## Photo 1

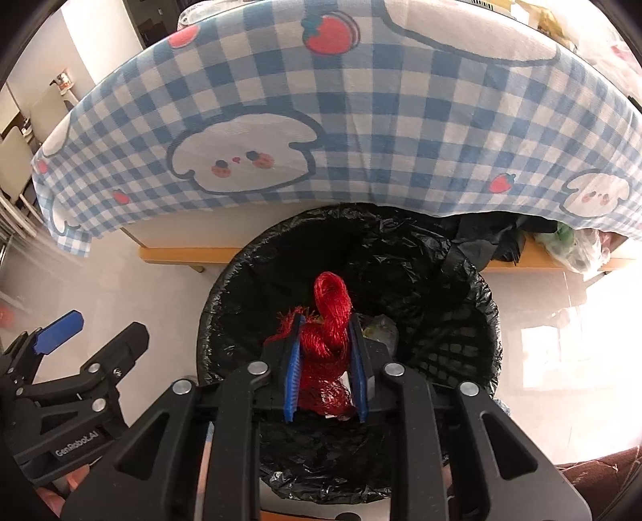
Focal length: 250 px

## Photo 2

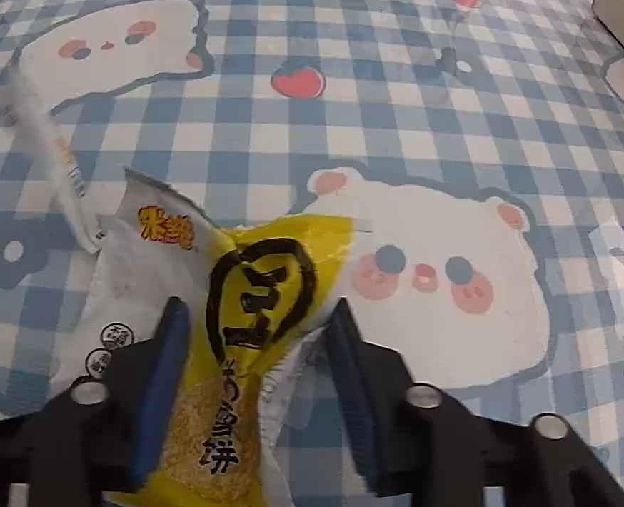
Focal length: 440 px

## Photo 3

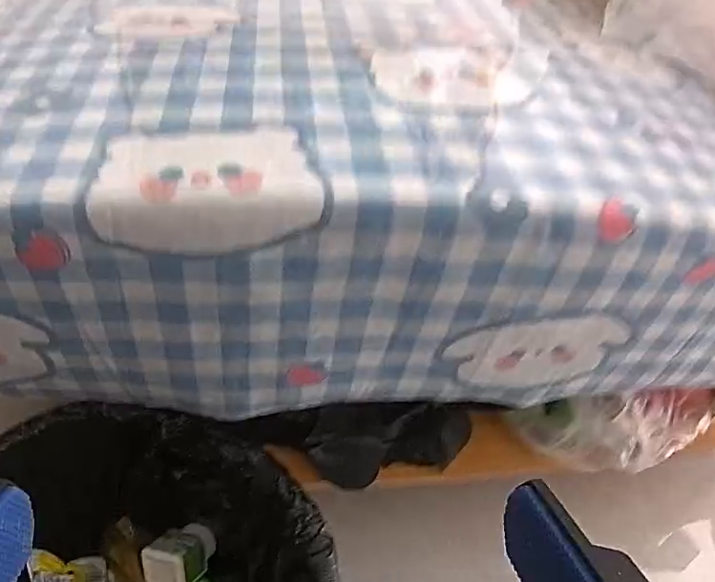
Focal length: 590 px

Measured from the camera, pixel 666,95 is 37.9 cm away.
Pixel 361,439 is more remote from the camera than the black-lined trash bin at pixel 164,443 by 7.9 cm.
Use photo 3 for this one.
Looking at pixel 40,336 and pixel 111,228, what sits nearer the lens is pixel 111,228.
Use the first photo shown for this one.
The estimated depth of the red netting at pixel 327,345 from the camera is 9.8 cm.
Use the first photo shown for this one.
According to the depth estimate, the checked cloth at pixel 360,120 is 12.7 cm from the camera.
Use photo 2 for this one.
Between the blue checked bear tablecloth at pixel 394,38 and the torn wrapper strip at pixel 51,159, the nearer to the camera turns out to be the torn wrapper strip.
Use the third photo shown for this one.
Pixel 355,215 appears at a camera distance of 24.7 cm.
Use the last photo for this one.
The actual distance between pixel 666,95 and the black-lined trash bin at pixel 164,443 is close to 44.4 cm.
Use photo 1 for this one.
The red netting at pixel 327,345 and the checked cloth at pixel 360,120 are 12.1 cm apart.
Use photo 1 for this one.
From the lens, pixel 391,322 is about 38.0 cm away.
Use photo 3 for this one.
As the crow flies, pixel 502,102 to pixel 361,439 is 27.8 cm.
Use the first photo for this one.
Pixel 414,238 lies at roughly 23.3 cm from the camera.
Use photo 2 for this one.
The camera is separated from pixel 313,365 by 12.9 cm.
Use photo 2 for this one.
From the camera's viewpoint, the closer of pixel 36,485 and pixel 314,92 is pixel 36,485.
